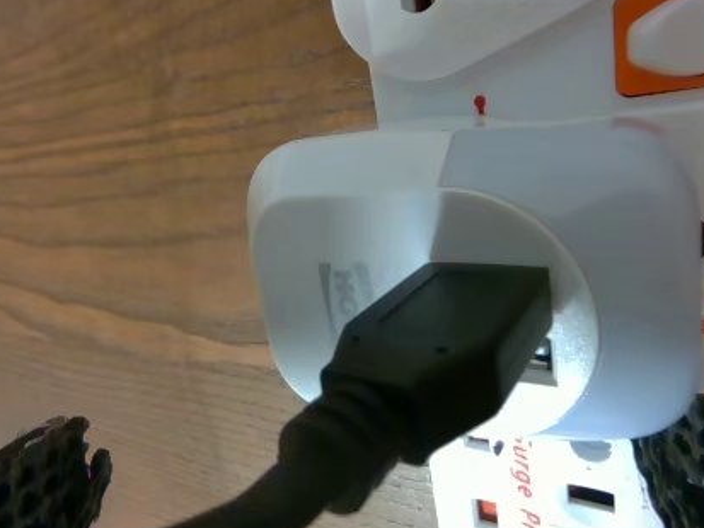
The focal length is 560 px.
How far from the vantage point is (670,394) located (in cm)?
7.0

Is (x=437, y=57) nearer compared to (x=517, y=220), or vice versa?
(x=517, y=220)

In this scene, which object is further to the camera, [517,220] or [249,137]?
[249,137]

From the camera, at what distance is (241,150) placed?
161 mm

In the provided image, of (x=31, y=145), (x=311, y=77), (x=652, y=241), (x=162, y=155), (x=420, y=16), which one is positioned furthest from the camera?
(x=31, y=145)

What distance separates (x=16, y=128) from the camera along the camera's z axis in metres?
0.211

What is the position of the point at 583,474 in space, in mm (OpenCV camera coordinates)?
(47, 42, 113)

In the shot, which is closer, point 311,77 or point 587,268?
point 587,268

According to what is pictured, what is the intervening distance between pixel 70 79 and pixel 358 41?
134mm

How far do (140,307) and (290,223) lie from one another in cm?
14.7

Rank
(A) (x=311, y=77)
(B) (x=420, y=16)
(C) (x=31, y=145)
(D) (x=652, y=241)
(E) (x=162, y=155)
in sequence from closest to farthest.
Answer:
1. (D) (x=652, y=241)
2. (B) (x=420, y=16)
3. (A) (x=311, y=77)
4. (E) (x=162, y=155)
5. (C) (x=31, y=145)

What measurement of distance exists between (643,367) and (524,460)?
58 millimetres

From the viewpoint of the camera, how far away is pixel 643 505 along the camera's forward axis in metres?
0.110

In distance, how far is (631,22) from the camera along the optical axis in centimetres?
8.0

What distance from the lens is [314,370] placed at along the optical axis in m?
0.094

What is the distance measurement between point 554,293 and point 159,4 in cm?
14.4

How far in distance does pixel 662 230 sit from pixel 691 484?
0.043 metres

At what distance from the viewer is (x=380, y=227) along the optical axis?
7.5cm

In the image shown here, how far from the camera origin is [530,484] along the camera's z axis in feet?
0.395

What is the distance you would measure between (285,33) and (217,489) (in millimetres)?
180

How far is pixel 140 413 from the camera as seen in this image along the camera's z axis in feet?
0.778

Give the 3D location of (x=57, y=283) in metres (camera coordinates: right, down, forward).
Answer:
(-0.126, 0.008, 0.234)

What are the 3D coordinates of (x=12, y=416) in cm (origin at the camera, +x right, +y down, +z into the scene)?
(-18.9, 8.5, 30.5)
